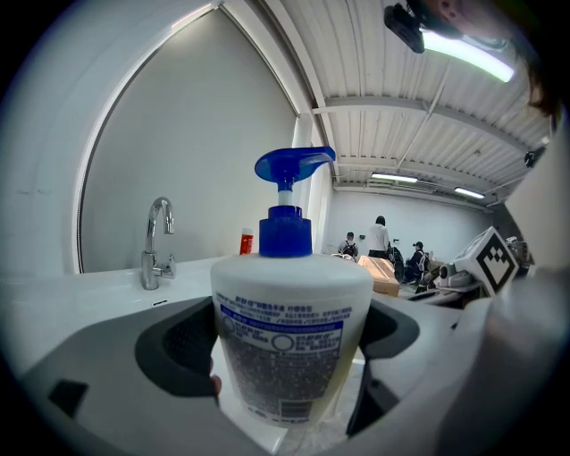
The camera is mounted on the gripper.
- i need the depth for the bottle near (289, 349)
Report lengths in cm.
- about 5.2 cm
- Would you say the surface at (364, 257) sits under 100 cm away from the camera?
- no
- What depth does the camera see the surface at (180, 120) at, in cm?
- about 41.1 cm
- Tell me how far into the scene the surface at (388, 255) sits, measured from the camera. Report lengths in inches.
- about 99.7 in
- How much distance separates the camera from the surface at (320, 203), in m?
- about 2.432 m
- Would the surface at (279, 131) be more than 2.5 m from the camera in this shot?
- no
